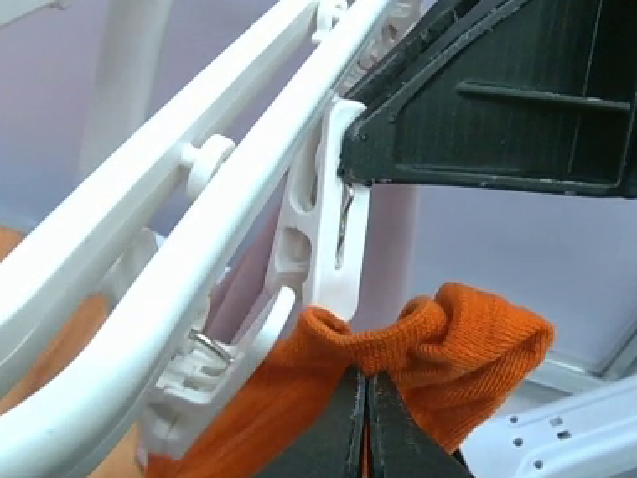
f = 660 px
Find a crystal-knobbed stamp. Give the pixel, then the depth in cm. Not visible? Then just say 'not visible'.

not visible

Find the real distance, not the image one, between the surface at x=617, y=230 and the surface at x=114, y=213. (Unit: cm)

Straight line: 60.1 cm.

Give me the range from the camera to the sock @ x=468, y=346. (Unit: cm)
Not visible? Then just say 'not visible'.

13.1 cm or so.

